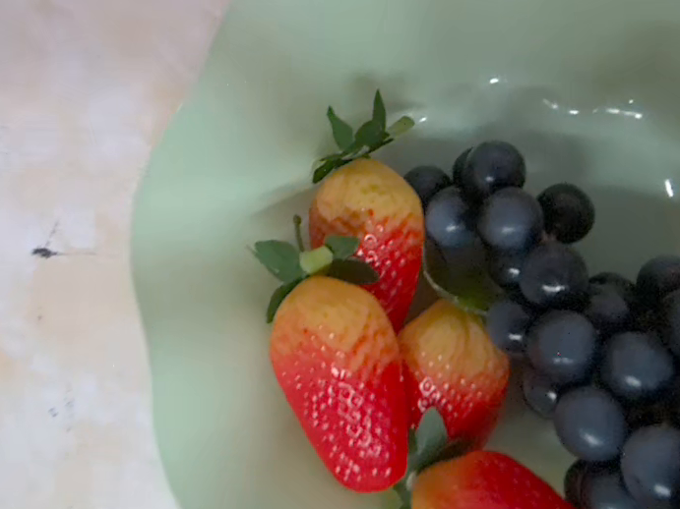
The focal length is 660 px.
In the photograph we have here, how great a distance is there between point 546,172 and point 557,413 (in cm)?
8.5

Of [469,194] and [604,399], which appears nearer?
[604,399]

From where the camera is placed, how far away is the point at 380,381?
0.193 meters

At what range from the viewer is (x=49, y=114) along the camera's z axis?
0.259 metres

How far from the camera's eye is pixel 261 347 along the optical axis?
0.699ft

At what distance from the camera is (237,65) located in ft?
0.638

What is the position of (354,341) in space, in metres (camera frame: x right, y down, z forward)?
(0.003, 0.022, 0.192)

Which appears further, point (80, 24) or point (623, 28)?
point (80, 24)

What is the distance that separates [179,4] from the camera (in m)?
0.256

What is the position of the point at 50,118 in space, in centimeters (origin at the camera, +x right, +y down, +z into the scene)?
(-12.0, -5.3, 25.9)

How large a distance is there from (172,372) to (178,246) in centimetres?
3.6

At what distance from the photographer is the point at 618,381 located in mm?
183

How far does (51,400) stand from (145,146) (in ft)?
0.331

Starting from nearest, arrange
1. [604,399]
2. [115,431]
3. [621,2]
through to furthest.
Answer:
[604,399] < [621,2] < [115,431]

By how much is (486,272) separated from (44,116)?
18.2 cm

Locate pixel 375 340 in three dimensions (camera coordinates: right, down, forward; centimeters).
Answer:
(0.9, 2.2, 19.4)

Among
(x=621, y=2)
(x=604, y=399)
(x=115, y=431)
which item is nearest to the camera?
(x=604, y=399)

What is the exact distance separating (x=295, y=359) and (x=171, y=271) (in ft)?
0.147

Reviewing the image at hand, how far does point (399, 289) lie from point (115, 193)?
0.120 meters

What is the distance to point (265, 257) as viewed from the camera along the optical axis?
205 millimetres

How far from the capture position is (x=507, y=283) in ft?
0.683

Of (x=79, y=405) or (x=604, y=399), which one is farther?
(x=79, y=405)

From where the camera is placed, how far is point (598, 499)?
18.3cm
